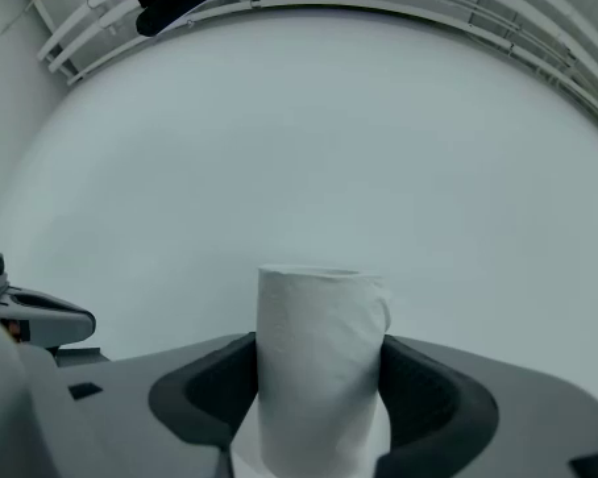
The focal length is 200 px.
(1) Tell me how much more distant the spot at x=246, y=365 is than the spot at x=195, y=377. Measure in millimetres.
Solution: 39 mm.
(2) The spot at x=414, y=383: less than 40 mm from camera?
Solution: No.
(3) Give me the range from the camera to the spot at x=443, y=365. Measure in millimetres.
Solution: 59 mm.
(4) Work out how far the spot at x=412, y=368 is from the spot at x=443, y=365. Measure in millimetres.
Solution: 14 mm.
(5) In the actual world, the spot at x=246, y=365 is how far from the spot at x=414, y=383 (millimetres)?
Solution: 86 mm.
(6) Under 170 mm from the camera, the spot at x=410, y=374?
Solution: Yes.
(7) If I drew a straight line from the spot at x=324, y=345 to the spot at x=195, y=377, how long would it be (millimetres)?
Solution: 53 mm.
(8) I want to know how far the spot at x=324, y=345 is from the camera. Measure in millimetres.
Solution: 81 mm.
